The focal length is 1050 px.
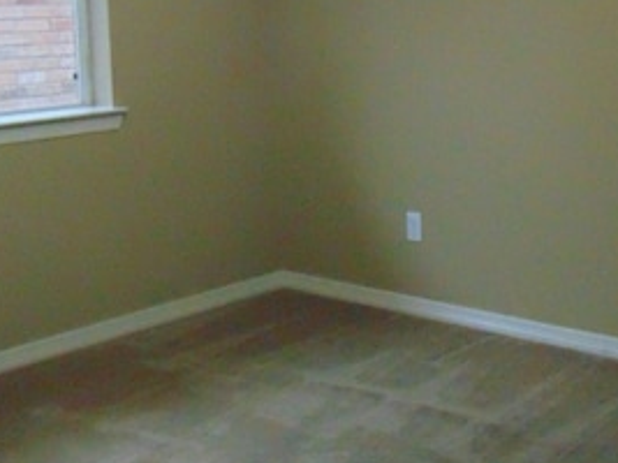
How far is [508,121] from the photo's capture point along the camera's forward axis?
3840 mm

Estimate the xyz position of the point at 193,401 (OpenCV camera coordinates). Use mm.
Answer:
(-366, 542, 3522)

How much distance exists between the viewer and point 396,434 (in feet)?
10.5

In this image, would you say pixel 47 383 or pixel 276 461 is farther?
pixel 47 383

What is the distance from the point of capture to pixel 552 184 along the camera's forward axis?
3764 millimetres

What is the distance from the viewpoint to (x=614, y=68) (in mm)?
3502

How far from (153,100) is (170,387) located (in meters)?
1.17

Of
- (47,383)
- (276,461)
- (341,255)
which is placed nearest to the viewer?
(276,461)

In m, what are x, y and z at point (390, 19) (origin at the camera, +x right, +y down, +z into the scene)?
(0.32, -0.84, 4.11)

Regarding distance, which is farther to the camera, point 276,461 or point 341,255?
point 341,255

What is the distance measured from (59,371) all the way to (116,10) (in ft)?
4.37

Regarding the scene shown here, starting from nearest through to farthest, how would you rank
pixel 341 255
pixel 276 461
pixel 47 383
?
pixel 276 461 < pixel 47 383 < pixel 341 255

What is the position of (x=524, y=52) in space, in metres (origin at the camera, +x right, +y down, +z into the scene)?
(0.78, -0.65, 3.73)

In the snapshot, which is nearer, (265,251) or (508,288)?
(508,288)

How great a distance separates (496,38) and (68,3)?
1615 mm

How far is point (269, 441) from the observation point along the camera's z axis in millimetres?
3200

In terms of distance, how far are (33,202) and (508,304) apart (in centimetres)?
178

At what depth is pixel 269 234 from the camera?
15.4ft

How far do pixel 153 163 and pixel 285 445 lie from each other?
149 centimetres

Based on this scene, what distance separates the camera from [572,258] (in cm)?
377

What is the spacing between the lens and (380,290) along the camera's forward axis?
4.40 m

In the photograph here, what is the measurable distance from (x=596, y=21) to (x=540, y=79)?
0.31m

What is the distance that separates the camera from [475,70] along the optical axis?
3.89 metres
